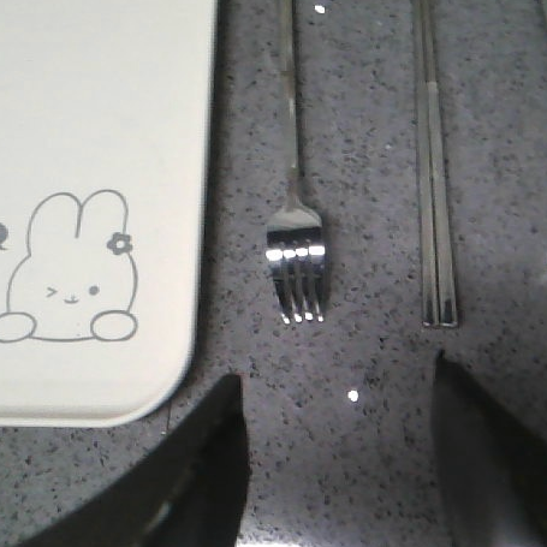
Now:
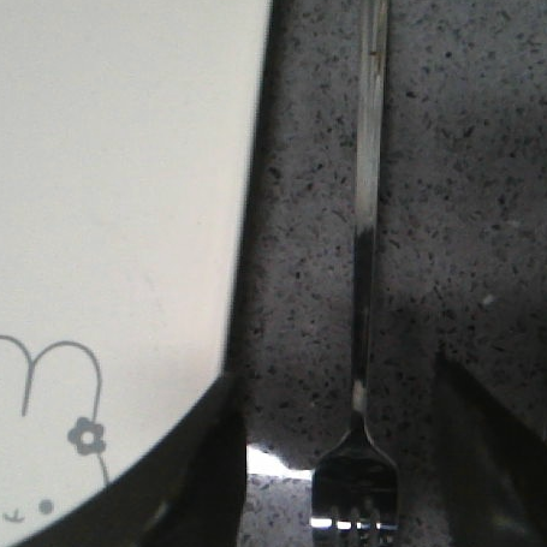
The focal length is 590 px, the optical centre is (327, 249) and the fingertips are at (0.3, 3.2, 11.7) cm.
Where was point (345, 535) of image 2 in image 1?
[291, 266]
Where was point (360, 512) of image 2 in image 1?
[298, 242]
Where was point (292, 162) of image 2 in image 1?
[241, 70]
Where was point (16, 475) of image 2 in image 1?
[72, 274]
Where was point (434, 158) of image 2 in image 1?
[330, 54]
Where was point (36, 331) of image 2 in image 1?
[83, 186]
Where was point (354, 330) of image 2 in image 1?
[290, 159]
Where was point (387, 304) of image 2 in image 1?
[309, 142]
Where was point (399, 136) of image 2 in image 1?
[307, 46]
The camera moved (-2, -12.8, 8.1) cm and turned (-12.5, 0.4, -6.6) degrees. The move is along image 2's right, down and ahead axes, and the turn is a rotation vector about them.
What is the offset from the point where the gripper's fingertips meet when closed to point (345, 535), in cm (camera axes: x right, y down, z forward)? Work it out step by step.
Match in image 1: (291, 266)
Lens distortion: small
Without the rotation = (291, 266) rotated by (12.5, -0.4, 6.6) degrees = (292, 132)
Disparity in y = 132 − 535 = -403 px
Pixels from centre = 132 − 249 = -117 px
Depth = (focal length × move down − pixels from centre × move ahead) / disparity = (590 × (-12.8) − (-117) × 8.1) / (-403) = (-7552 − (-947.7)) / (-403) = -6604.3 / (-403) = 16.4 cm
Right of the camera = (x − centre x) × depth / focal length = (345 − 327) × 16.4 / 590 = 0.5 cm
Down from the camera = (y − centre y) × depth / focal length = (535 − 249) × 16.4 / 590 = 7.9 cm
From the fingertips = (right, down, depth) − fingertips = (0.5, 7.9, 16.4) − (0.3, 3.2, 11.7) = (0.2, 4.7, 4.7) cm
Is that point where the fingertips would close? no
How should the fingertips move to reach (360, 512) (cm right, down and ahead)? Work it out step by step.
Match in image 1: (298, 242)
Lens distortion: small
Without the rotation = (298, 242) rotated by (12.5, -0.4, 6.6) degrees = (302, 107)
Disparity in y = 107 − 512 = -405 px
Pixels from centre = 107 − 249 = -142 px
Depth = (focal length × move down − pixels from centre × move ahead) / disparity = (590 × (-12.8) − (-142) × 8.1) / (-405) = (-7552 − (-1150.2)) / (-405) = -6401.8 / (-405) = 15.8 cm
Right of the camera = (x − centre x) × depth / focal length = (360 − 327) × 15.8 / 590 = 0.9 cm
Down from the camera = (y − centre y) × depth / focal length = (512 − 249) × 15.8 / 590 = 7.0 cm
From the fingertips = (right, down, depth) − fingertips = (0.9, 7.0, 15.8) − (0.3, 3.2, 11.7) = (0.6, 3.8, 4.1) cm
Is that point where the fingertips would close? no
